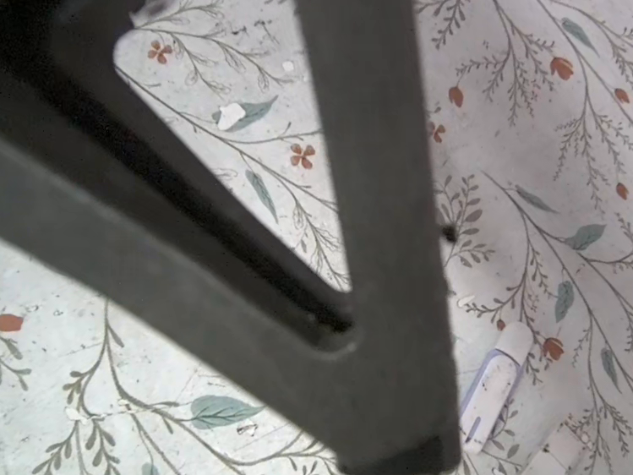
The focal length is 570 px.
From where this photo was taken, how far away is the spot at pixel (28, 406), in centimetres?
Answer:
About 25.2cm from the camera.
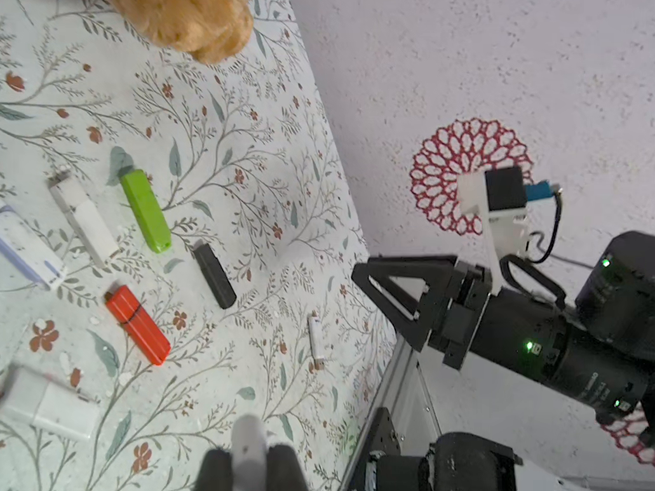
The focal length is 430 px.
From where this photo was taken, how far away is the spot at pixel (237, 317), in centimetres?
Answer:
About 38.0cm from the camera.
